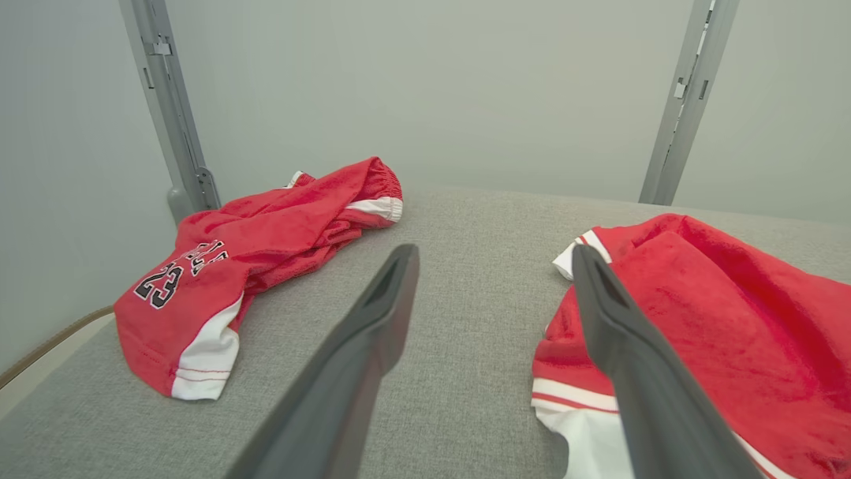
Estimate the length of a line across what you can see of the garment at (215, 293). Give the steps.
True size ≈ 23.1 cm
Opposite edges: (135, 373), (344, 167)
Size in the image = √((344 - 135)² + (373 - 167)²) = 293 px
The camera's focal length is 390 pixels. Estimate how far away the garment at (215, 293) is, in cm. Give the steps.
Distance = focal length × true size / size in the image = 390 × 23.1 / 293 = 30.7 cm
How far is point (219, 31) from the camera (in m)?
0.717
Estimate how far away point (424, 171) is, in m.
0.826
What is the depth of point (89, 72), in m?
0.533
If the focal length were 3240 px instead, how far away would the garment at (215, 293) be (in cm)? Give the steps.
Distance = focal length × true size / size in the image = 3240 × 23.1 / 293 = 255.4 cm
